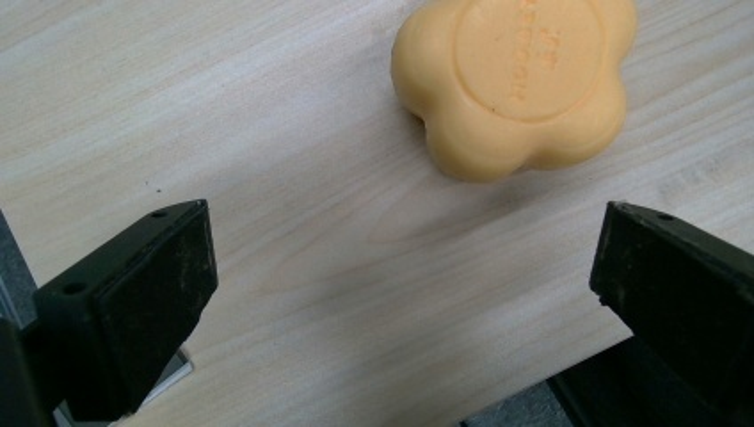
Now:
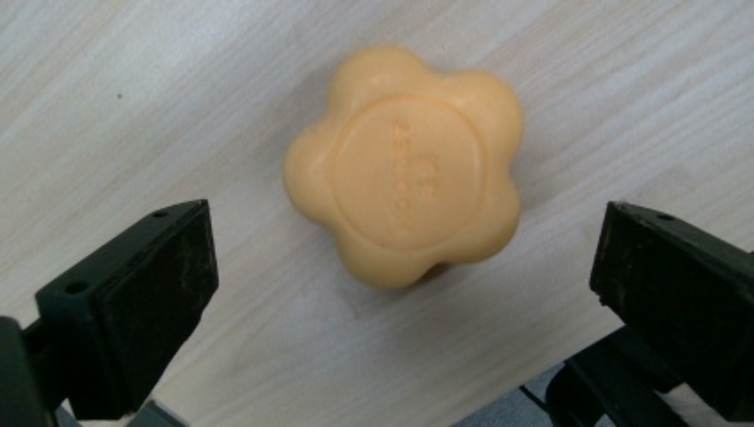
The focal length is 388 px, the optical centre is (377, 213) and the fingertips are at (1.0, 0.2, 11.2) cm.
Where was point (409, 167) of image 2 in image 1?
[530, 37]
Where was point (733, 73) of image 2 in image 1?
out of view
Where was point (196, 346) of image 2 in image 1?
[228, 255]
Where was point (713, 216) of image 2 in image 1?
out of view
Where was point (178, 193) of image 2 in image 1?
[254, 87]
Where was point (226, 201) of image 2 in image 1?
[303, 104]
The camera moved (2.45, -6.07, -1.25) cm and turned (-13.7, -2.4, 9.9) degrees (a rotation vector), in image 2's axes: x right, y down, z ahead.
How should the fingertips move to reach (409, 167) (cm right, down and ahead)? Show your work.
In image 1: (530, 37)
Lens distortion: small
With the camera's turn undone = (530, 37) rotated by (13.7, 2.4, -9.9) degrees = (529, -128)
Shift in y = -128 - 167 = -295 px
Pixels from centre = -128 - 213 = -341 px
Depth = (focal length · move down - pixels from centre · move ahead) / shift = (388 · (-6.07) - (-341) · (-1.25)) / (-295) = (-2355.16 - 426.25) / (-295) = -2781.41 / (-295) = 9.4 cm
Right of the camera = (x - centre x) · depth / focal length = (409 - 377) · 9.4 / 388 = 0.8 cm
Down from the camera = (y - centre y) · depth / focal length = (167 - 213) · 9.4 / 388 = -1.1 cm
Offset = (right, down, depth) - fingertips = (0.8, -1.1, 9.4) - (1.0, 0.2, 11.2) = (-0.2, -1.3, -1.8) cm
If I closed now, would that point be between the fingertips? maybe
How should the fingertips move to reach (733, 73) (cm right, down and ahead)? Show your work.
In image 1: out of view, so can't triangulate
Depth by eye ≈ 11.8 cm
Right of the camera = (x - centre x) · depth / focal length = (733 - 377) · 11.8 / 388 = 10.8 cm
Down from the camera = (y - centre y) · depth / focal length = (73 - 213) · 11.8 / 388 = -4.3 cm
Offset = (right, down, depth) - fingertips = (10.8, -4.3, 11.8) - (1.0, 0.2, 11.2) = (9.8, -4.5, 0.6) cm
If I closed now, would that point be between the fingertips? no
